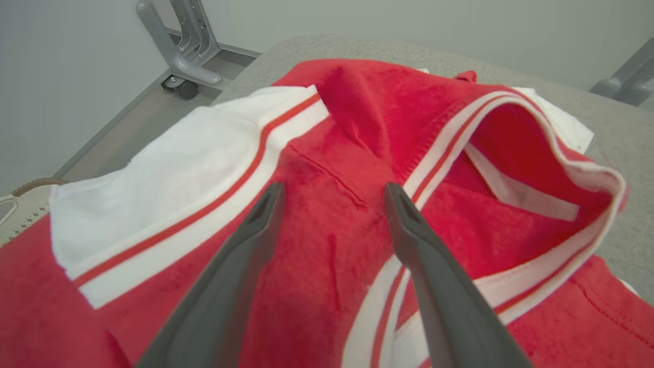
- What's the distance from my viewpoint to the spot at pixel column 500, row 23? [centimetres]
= 45.0
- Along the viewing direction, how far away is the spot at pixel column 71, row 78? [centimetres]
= 46.3
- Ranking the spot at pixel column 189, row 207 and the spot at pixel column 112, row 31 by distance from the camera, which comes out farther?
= spot at pixel column 112, row 31
